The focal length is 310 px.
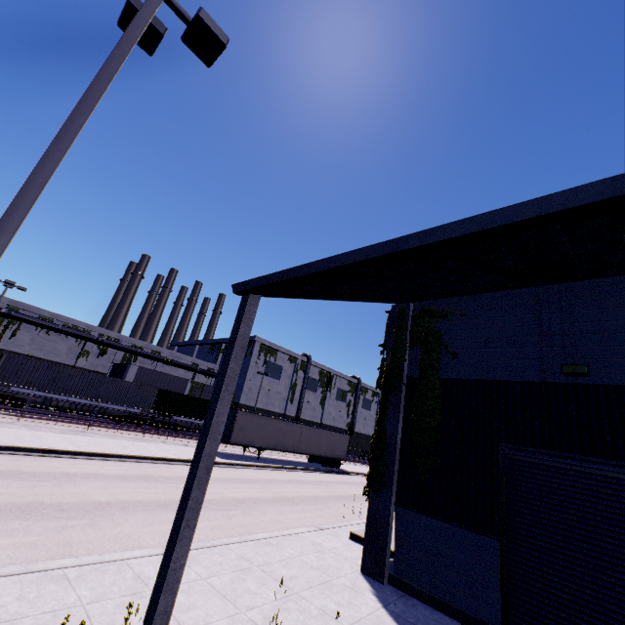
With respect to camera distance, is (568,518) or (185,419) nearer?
(568,518)

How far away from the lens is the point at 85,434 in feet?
72.6

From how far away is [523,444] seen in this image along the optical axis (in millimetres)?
7094

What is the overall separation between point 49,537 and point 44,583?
2.70m

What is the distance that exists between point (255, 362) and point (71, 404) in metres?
26.8

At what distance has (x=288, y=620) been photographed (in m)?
5.47

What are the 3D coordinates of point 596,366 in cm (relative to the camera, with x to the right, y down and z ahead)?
(617, 118, 680)

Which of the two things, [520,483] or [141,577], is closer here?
[141,577]

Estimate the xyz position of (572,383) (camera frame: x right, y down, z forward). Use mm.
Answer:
(5787, 1574, 6949)

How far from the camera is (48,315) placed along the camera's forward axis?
1564 inches

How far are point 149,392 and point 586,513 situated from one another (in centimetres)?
3415

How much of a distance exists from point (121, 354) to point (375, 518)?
47690 mm

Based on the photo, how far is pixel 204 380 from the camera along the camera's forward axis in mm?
55000

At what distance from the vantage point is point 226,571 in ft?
22.0

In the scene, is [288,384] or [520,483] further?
[288,384]

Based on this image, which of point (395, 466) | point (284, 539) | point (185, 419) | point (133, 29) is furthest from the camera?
point (185, 419)

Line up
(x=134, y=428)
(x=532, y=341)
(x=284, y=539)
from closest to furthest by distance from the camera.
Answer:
(x=532, y=341), (x=284, y=539), (x=134, y=428)

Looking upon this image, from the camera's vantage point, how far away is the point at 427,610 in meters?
6.86

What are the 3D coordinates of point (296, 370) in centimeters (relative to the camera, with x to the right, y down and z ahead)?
(-295, 1065, 5728)

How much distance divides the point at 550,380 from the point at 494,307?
90.4 inches

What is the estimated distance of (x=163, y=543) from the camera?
8016mm

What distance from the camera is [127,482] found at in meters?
12.7

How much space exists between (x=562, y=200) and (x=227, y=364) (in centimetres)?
491
